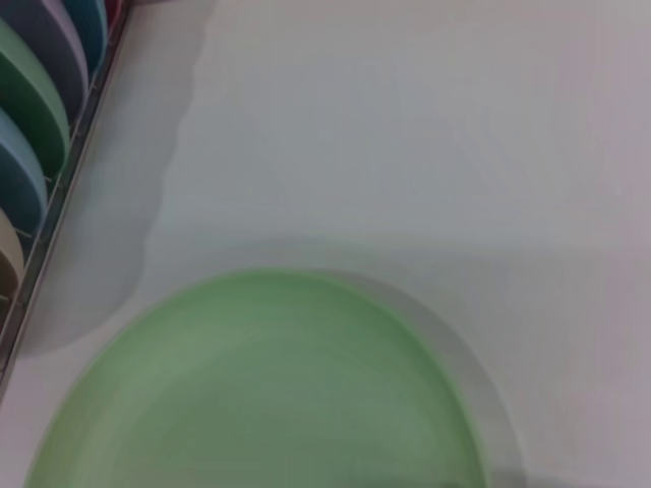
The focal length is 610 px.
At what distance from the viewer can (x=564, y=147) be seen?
267 millimetres

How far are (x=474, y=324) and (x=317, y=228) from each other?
90 mm

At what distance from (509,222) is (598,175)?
40 millimetres

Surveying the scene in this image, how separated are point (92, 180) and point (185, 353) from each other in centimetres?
14.6

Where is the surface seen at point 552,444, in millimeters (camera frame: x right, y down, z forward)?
(77, 70, 218)

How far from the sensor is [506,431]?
8.87 inches

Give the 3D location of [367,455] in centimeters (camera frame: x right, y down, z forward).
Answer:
(1.3, 8.1, 23.7)

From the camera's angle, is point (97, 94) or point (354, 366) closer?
point (354, 366)

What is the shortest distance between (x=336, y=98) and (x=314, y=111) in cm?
1.3

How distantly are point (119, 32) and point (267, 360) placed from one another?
0.271 metres

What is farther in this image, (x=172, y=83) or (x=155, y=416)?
(x=172, y=83)

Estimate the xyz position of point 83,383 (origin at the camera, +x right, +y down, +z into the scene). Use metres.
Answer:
(-0.115, 0.064, 0.287)

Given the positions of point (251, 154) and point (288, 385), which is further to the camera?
point (251, 154)

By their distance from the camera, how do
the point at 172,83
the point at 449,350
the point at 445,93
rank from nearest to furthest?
the point at 449,350 < the point at 445,93 < the point at 172,83

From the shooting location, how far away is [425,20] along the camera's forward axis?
328 mm

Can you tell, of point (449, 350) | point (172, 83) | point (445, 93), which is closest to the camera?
point (449, 350)

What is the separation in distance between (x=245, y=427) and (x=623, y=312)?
156 mm

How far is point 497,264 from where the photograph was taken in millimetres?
254

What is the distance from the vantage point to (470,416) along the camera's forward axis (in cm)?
22.9

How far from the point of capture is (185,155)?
1.155 ft

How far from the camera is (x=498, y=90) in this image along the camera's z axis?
0.957 ft

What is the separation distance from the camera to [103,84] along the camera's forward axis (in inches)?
16.01

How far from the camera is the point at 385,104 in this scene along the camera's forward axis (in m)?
0.314
